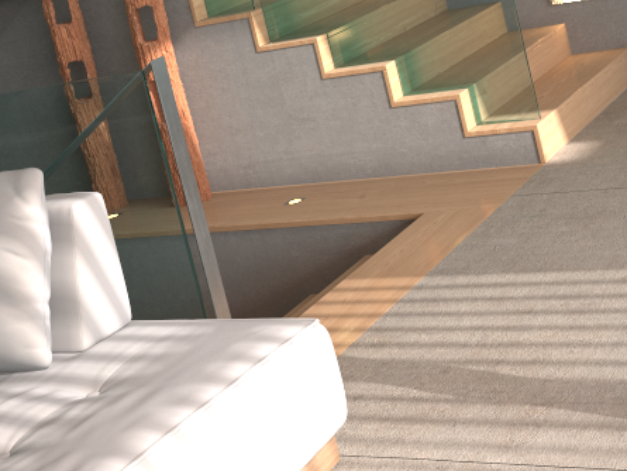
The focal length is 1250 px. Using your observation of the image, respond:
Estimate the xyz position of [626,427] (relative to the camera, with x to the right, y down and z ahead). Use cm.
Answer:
(73, 44, 304)

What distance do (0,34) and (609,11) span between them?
3.26 meters

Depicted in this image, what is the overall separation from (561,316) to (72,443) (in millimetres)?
1648

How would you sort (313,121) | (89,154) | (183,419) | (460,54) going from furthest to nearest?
(313,121)
(460,54)
(89,154)
(183,419)

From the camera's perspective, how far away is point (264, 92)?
595 cm

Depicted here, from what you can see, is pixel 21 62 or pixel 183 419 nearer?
pixel 183 419

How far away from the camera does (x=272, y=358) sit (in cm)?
293

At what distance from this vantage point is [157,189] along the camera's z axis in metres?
3.78

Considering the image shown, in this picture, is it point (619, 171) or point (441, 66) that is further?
point (441, 66)

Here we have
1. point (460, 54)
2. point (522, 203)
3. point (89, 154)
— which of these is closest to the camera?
point (89, 154)

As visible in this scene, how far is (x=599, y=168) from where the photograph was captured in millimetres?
5090

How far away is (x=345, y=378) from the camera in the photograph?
370 centimetres

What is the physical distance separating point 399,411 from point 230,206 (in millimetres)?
2678

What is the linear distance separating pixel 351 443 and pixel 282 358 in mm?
464

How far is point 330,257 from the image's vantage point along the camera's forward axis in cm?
541

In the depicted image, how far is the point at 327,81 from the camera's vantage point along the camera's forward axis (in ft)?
18.9

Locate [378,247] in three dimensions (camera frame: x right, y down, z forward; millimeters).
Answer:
(269, 45, 5270)

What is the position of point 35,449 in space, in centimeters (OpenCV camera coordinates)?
(-58, 44, 270)

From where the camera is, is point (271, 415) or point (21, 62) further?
point (21, 62)

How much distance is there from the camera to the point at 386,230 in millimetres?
5221

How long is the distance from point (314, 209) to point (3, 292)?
8.28ft

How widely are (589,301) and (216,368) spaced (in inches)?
54.7

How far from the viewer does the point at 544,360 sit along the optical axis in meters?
3.50
